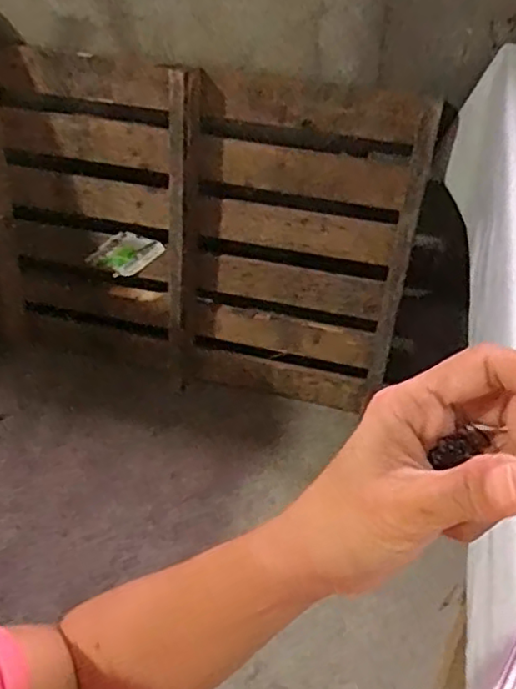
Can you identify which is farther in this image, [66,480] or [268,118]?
[66,480]

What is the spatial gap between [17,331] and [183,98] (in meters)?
0.709

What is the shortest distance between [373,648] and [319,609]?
0.396ft

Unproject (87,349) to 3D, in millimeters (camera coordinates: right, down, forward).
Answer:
(-417, 12, 1561)

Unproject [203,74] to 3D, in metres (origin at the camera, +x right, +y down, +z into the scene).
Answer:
(-0.104, -0.516, 1.250)

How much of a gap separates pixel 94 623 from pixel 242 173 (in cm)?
111.3

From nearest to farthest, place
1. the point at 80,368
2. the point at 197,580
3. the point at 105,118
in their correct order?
the point at 197,580, the point at 105,118, the point at 80,368

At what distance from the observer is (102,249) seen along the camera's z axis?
4.805ft

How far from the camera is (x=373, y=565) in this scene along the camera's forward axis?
226 mm

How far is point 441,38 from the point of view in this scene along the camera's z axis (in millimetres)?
1130

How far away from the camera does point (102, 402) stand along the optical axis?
1.525m

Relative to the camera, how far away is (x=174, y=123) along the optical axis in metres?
1.228

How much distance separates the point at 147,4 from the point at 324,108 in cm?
38.7

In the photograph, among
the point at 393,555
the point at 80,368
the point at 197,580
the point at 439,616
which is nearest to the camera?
the point at 393,555

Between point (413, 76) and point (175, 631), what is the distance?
1.122 meters

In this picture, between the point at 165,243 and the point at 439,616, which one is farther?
the point at 165,243

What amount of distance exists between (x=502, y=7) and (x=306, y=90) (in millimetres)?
352

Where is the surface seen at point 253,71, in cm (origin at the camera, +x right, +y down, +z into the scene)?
(-0.8, -52.2, 124.8)

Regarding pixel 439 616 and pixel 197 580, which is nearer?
pixel 197 580

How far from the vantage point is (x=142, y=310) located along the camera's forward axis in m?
1.527

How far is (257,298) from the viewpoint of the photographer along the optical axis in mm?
1474

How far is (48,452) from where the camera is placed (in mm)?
1458

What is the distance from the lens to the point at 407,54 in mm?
1153
